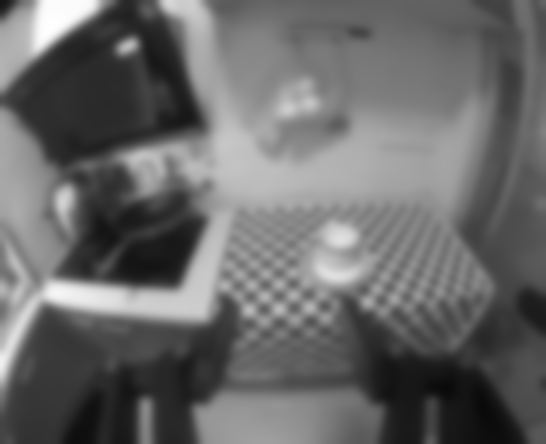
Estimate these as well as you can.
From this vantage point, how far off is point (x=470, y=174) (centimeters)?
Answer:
70.1 centimeters
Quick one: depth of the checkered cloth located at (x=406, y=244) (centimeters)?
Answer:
72.3 centimeters
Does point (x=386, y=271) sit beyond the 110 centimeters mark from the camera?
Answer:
no
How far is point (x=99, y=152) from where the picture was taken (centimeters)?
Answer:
79.0 centimeters
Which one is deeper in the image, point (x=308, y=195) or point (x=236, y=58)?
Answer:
point (x=308, y=195)
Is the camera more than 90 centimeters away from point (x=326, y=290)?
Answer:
no
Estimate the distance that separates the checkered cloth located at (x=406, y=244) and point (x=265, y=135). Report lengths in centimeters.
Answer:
60.5 centimeters
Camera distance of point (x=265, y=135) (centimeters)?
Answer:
82.1 centimeters
